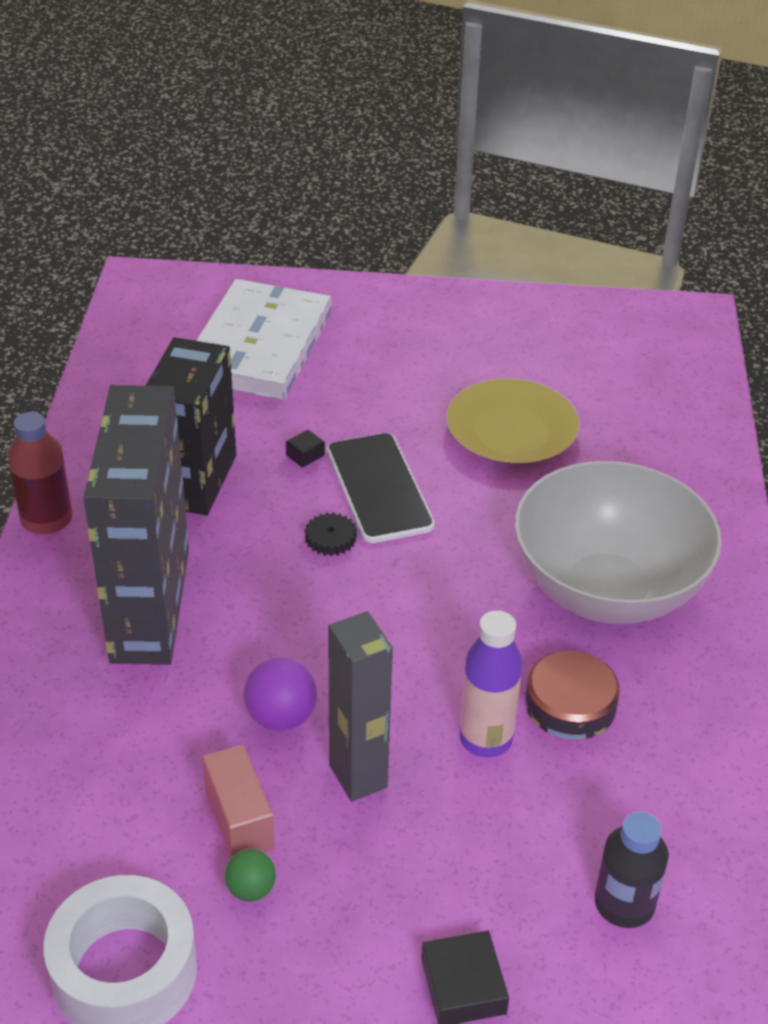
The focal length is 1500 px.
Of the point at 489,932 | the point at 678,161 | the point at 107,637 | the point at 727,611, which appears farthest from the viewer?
the point at 678,161

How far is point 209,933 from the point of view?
1219mm

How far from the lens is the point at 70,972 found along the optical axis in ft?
3.735

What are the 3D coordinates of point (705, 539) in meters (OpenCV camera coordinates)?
(0.319, 0.027, 1.491)

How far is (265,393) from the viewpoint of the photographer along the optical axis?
5.682ft

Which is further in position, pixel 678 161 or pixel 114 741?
pixel 678 161

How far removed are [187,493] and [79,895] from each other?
0.497m

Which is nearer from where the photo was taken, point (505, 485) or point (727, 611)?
point (727, 611)

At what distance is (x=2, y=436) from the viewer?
2.926m

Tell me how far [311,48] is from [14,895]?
131.41 inches

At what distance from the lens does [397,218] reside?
3535 millimetres

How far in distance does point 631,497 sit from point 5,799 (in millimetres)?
686

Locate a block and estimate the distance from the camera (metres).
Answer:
(238, 800), 1.254 metres

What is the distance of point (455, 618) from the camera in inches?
58.31

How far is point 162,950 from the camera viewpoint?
1207mm

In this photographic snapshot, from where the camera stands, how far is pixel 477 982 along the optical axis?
1163 mm

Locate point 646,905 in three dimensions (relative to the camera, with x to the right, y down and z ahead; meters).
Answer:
(0.211, 0.317, 1.212)

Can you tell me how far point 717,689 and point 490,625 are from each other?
0.280 m
